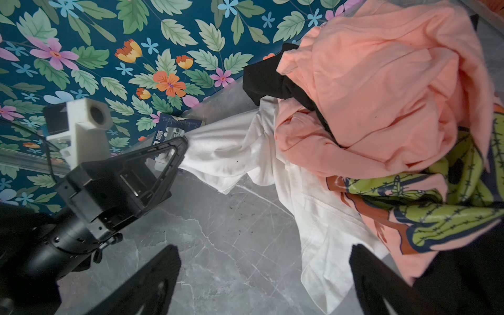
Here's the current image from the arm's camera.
Needed: the hand-frame displacement taking the fingertips to the peach-pink garment @ (381, 90). (in cm) Digits only. Count right and down and forward as positive.
Answer:
11.8, -6.0, 11.8
my fingertips and the wrinkled cloth @ (237, 147), less than 10cm apart? Write 1 for yes and 0 for no.
Answer:
0
